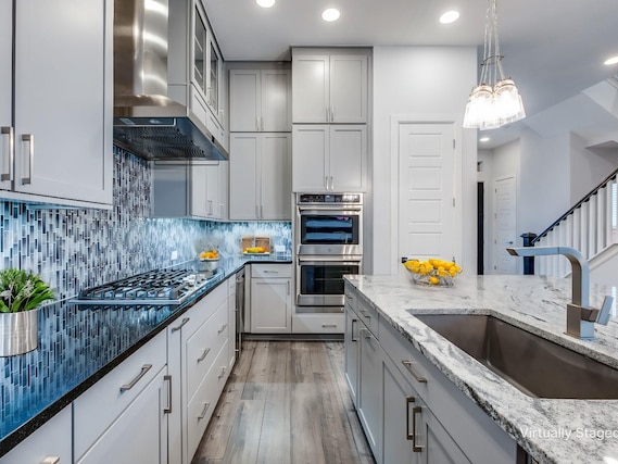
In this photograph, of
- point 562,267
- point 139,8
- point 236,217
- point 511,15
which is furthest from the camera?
point 562,267

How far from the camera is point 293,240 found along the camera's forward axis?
3.80 metres

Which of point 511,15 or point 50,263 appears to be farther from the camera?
point 511,15

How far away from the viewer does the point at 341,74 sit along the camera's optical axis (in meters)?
3.79

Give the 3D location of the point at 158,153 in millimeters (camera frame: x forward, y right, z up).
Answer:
(2513, -1100, 569)

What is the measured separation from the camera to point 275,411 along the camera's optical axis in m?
2.40

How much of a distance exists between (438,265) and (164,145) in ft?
6.20

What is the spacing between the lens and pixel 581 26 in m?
3.41

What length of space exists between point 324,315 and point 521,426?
326 centimetres

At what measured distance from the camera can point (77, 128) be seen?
4.04ft

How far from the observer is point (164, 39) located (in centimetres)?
221

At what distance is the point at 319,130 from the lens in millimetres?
3791

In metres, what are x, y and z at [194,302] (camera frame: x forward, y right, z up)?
(1.74, -0.57, -0.35)

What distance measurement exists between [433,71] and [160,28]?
9.11 feet

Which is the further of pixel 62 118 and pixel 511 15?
pixel 511 15

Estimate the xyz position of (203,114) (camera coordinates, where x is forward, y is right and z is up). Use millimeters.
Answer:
(2855, -868, 964)

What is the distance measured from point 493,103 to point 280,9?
199 cm

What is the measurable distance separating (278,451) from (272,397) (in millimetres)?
624

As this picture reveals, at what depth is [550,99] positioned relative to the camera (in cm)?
526

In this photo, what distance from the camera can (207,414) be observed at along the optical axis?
2077 millimetres

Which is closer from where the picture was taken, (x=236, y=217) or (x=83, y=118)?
(x=83, y=118)

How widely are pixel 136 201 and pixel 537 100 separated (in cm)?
566

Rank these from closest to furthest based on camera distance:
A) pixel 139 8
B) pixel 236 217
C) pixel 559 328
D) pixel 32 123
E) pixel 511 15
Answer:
pixel 32 123
pixel 559 328
pixel 139 8
pixel 511 15
pixel 236 217
